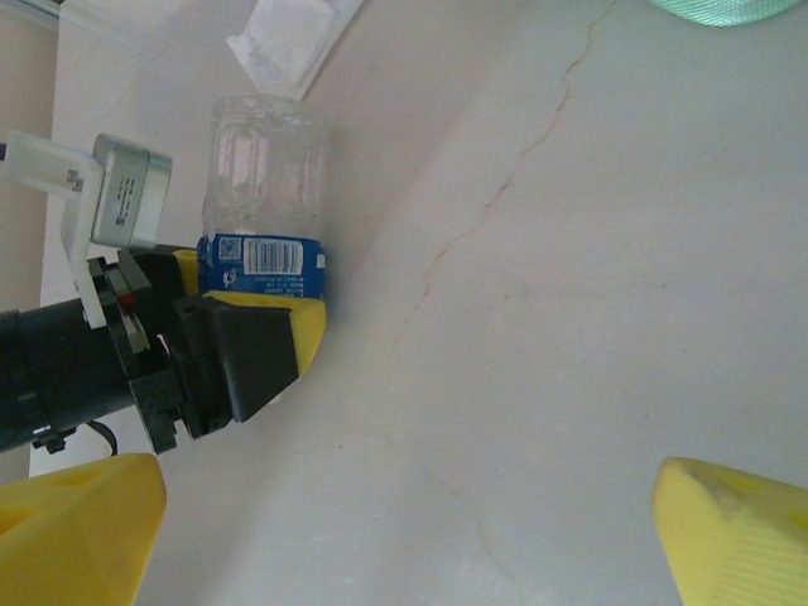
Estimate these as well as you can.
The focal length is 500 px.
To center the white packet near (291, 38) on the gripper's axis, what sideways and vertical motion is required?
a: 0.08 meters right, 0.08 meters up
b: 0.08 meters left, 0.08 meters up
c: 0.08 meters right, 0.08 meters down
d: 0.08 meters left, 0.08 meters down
b
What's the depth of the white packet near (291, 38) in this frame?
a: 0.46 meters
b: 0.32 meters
b
